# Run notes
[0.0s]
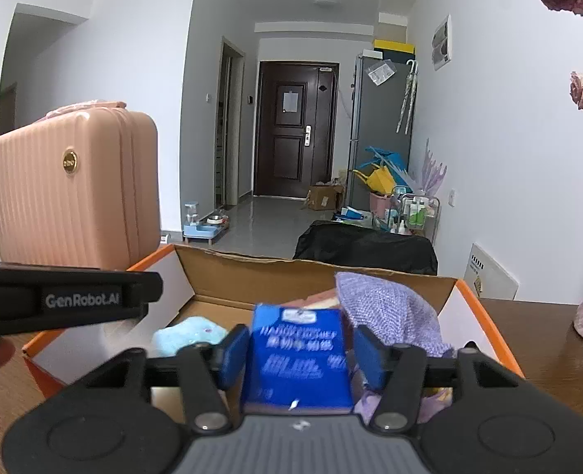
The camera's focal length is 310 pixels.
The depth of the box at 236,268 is 33.3cm.
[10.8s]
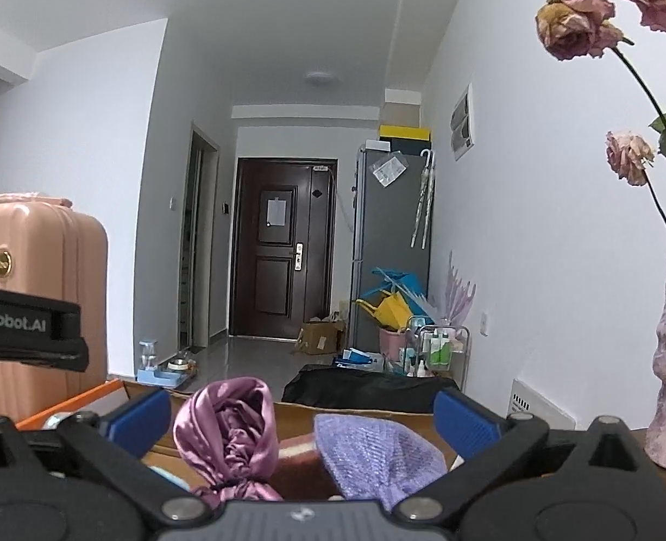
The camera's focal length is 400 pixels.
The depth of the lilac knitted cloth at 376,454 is 18.2cm.
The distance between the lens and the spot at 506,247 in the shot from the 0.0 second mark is 91.3cm.
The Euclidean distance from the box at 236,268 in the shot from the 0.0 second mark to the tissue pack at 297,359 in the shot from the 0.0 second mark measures 22.5cm.
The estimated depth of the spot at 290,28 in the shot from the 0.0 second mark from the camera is 362.6cm.
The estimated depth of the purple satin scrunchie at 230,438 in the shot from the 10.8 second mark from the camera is 17.5cm.
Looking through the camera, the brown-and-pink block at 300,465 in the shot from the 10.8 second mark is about 21.9cm away.
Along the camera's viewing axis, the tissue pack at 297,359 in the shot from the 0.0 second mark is 11.8cm out.
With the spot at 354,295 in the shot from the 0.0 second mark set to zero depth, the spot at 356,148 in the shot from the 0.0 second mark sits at 247.3cm.
